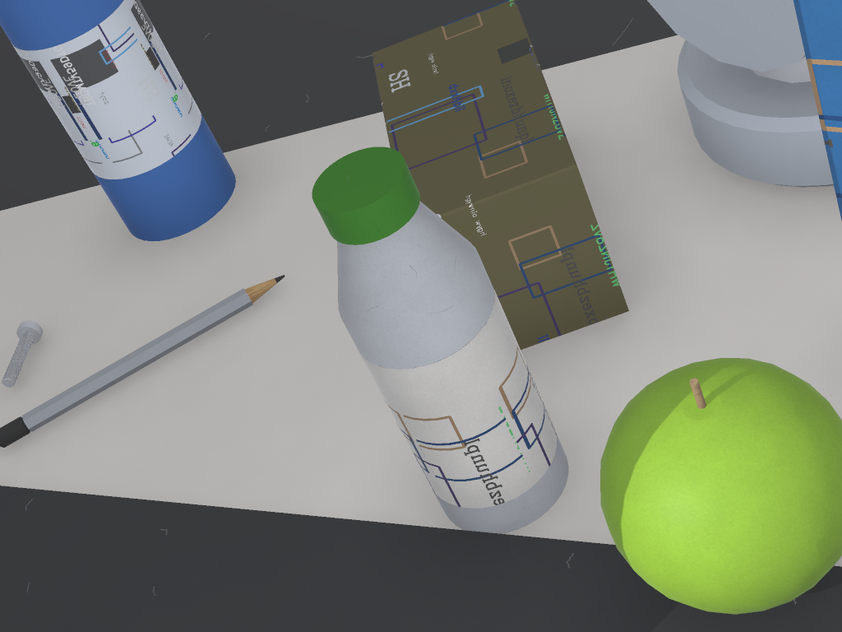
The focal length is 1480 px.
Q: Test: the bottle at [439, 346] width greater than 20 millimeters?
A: Yes
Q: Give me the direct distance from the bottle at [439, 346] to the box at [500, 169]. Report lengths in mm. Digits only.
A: 107
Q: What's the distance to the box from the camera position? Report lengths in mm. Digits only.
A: 538
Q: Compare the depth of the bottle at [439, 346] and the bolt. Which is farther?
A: bolt
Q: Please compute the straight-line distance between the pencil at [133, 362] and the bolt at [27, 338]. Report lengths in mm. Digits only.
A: 71
